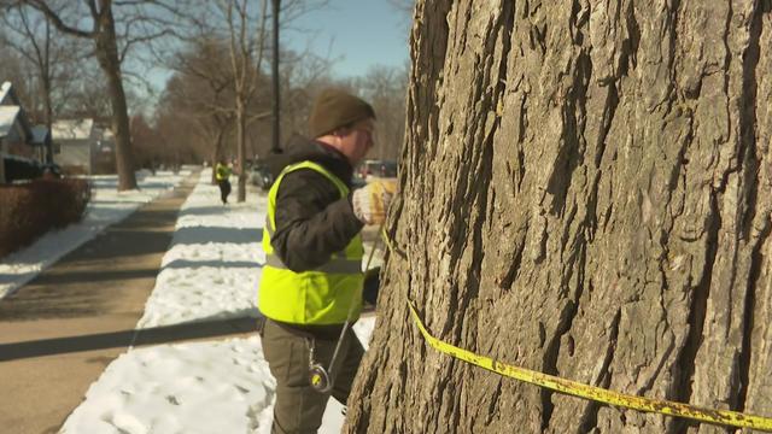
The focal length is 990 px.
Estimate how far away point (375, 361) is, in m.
3.72
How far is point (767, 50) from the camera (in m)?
2.86
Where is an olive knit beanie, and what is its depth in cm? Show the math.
Location: (337, 111)
Opposite edges: (309, 119), (368, 104)
Span in pixels = sqrt((368 - 309)^2 + (119 - 104)^2) = 61 px
Real span: about 26.6 cm
Depth = focal length * real span / span in pixels = 990 * 26.6 / 61 = 431.7 cm
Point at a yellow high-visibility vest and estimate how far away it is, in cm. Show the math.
Location: (315, 283)
Opposite edges: (296, 164), (317, 323)
Span in pixels = sqrt((317 - 296)^2 + (323 - 164)^2) = 160 px
Real span: about 69.7 cm
Depth = focal length * real span / span in pixels = 990 * 69.7 / 160 = 431.3 cm
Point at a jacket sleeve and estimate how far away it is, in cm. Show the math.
Location: (311, 221)
Opposite edges: (309, 269), (313, 170)
Span in pixels = sqrt((313 - 309)^2 + (269 - 170)^2) = 99 px
Real span: about 39.7 cm
Depth = focal length * real span / span in pixels = 990 * 39.7 / 99 = 397.0 cm
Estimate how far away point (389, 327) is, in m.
3.69
